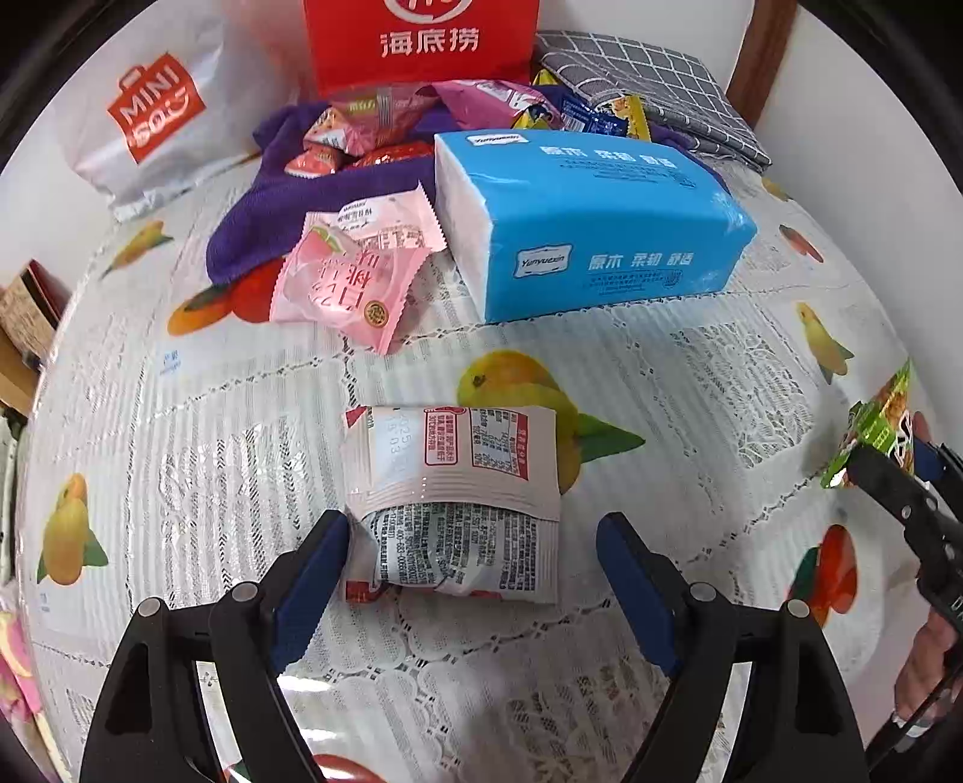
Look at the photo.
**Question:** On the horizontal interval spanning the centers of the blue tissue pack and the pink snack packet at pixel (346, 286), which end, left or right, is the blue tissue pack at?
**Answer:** right

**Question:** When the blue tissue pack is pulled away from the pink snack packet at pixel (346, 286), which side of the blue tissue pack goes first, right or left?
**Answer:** right

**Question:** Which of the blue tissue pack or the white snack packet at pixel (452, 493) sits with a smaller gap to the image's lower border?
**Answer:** the white snack packet

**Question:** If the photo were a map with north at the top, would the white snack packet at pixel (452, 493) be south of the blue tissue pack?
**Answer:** yes

